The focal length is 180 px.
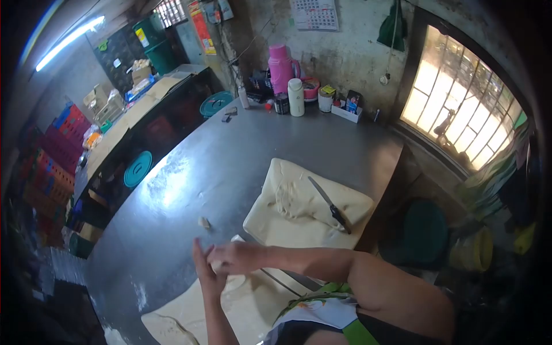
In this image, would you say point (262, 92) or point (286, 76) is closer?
point (286, 76)

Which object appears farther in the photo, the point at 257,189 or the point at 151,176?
the point at 151,176

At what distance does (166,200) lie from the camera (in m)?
0.858

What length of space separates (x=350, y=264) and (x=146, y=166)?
1832 mm

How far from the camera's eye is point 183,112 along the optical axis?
6.619ft

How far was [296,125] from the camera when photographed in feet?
3.427

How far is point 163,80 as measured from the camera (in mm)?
1803

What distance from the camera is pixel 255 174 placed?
2.891ft

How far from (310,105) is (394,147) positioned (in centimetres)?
59.2

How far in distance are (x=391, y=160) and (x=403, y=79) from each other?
454mm

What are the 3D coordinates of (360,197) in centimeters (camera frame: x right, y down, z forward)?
(36.9, 9.0, 65.6)

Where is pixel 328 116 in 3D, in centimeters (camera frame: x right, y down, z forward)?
(36.2, -37.3, 103.5)

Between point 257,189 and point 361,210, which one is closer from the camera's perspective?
point 361,210

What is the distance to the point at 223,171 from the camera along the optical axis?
35.99 inches

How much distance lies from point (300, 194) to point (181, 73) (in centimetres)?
223.4

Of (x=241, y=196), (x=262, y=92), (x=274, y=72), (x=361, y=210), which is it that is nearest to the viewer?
(x=361, y=210)

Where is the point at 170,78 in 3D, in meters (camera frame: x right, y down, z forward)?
(-1.304, -1.254, 1.765)

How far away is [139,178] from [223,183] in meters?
1.180

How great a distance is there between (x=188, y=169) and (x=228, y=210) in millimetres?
378

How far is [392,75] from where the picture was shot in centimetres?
60.7

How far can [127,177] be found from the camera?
1446mm

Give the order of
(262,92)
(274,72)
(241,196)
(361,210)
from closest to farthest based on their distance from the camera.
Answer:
(361,210) → (241,196) → (274,72) → (262,92)

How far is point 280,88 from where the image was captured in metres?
1.031
